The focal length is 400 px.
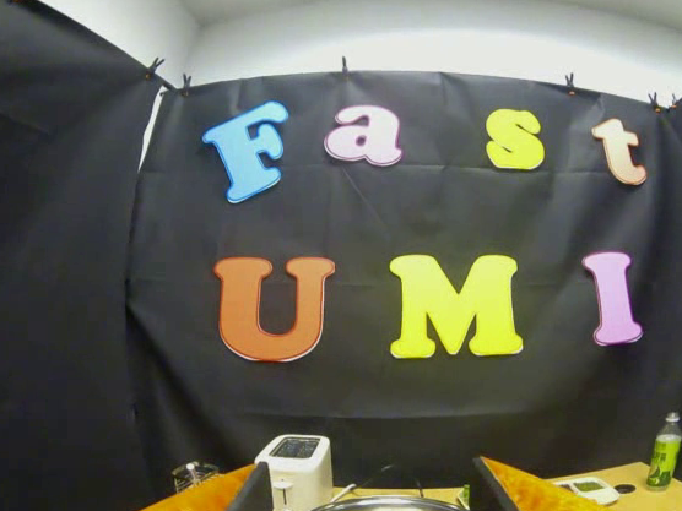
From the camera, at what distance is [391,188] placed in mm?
1079

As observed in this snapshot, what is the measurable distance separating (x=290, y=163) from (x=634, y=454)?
1403 mm

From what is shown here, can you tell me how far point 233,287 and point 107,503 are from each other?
29.04 inches

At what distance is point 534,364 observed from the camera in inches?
34.44

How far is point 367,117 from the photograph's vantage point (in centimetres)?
115.3

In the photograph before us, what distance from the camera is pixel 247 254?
3.413 feet

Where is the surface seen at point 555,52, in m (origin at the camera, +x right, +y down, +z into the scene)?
(1.060, -1.257, 1.562)

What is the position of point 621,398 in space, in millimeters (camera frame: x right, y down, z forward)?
(766, 429, 802)

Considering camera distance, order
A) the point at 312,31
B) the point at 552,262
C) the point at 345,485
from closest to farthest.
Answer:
the point at 345,485
the point at 552,262
the point at 312,31

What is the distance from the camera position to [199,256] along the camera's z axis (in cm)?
103.9

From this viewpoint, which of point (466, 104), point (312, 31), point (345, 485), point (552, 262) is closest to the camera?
point (345, 485)

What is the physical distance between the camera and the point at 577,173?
3.345 feet

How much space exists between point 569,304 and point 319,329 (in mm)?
669

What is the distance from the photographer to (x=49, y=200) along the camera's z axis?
30.38 inches

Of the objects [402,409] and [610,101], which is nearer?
[402,409]

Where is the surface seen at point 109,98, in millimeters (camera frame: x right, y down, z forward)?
(-734, -581, 986)

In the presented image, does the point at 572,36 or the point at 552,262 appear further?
the point at 572,36

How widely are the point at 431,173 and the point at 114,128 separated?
974mm

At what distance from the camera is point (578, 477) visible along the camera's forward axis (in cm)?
66.5

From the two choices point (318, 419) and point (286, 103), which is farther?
point (286, 103)

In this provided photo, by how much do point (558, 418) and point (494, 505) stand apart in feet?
3.14

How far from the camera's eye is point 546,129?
1090mm

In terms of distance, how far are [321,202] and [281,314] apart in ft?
1.19
